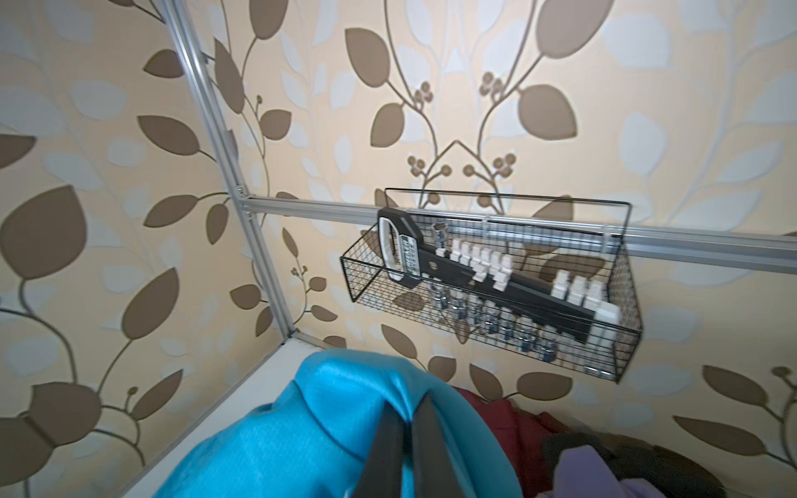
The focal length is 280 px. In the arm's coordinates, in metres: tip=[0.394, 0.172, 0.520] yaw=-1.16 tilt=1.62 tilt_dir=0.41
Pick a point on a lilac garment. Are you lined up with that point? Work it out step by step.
Lilac garment: at (585, 478)
Where the gripper would land if lowered vertically: (401, 402)
Gap right in the image: about 0.204 m
Gap up in the image: about 0.149 m (measured in the arm's xy plane; from this camera angle, the point appears below the landing spot)
Image right, in the arm's axes = (cos(yaw), sin(yaw)) = (cos(-1.16), sin(-1.16)) = (0.399, -0.917)
Image up, in the arm's axes = (-sin(yaw), cos(yaw)) = (0.917, 0.399)
Move = gap right * image right + gap up * image up = 0.204 * (0.399, -0.917) + 0.149 * (0.917, 0.399) = (0.218, -0.128) m
Target = tip + move = (0.394, 0.172) + (0.218, -0.128) = (0.612, 0.044) m
Distance to move = sqrt(0.218^2 + (-0.128)^2) = 0.253 m
Lined up (within 0.02 m)? 0.253 >= 0.02, so no
